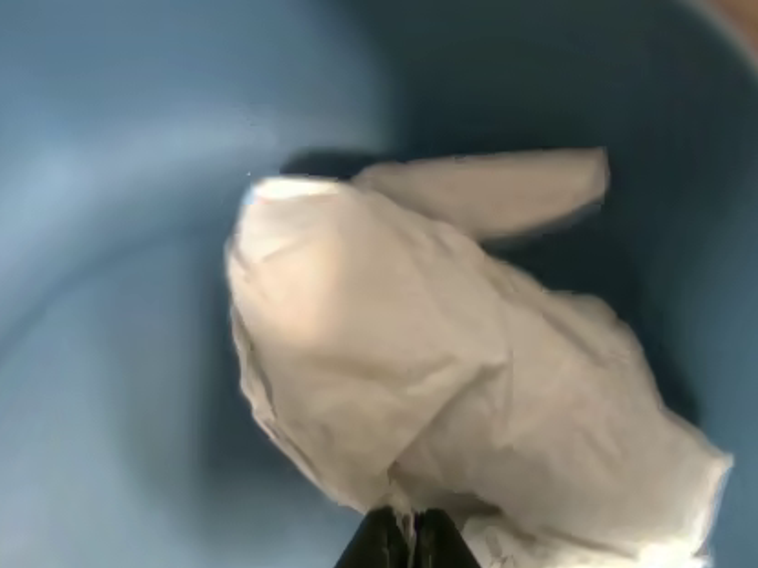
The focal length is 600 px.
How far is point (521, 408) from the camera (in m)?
0.086
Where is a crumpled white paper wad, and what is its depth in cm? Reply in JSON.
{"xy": [433, 386], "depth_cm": 8.3}
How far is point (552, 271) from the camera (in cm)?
10.8
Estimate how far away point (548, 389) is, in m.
0.086
